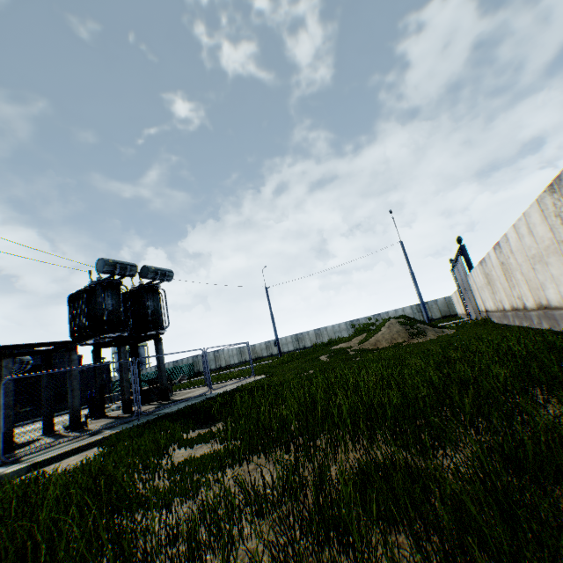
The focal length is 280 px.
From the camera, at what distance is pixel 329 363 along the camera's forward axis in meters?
14.2

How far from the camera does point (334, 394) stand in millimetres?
5883

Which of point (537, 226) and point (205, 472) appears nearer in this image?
point (205, 472)

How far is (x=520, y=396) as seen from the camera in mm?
4000

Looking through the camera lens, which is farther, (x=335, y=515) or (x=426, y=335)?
(x=426, y=335)

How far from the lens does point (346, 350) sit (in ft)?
58.7

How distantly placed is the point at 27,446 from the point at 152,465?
31.0 ft

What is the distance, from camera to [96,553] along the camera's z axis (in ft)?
7.20

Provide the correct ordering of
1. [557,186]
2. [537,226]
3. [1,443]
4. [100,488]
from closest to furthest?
[100,488]
[557,186]
[1,443]
[537,226]

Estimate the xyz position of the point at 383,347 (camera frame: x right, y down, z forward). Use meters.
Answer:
(6.45, 4.18, 17.72)

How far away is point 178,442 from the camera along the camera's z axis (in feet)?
19.7

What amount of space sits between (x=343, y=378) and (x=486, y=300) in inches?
601

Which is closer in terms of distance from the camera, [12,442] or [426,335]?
[12,442]

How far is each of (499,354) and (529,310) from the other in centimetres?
662

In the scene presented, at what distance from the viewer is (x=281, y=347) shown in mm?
54906

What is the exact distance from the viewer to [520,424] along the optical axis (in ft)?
9.66

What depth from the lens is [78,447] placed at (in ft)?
25.5

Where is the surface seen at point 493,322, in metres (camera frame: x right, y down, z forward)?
(12.87, 2.48, 17.05)

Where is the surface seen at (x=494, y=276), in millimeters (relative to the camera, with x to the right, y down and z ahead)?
(10592, -240, 13977)

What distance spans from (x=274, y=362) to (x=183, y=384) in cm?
840

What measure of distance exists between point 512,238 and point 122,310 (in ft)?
57.2

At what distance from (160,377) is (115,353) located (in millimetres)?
64157

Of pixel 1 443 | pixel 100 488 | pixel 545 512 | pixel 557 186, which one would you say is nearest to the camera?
pixel 545 512
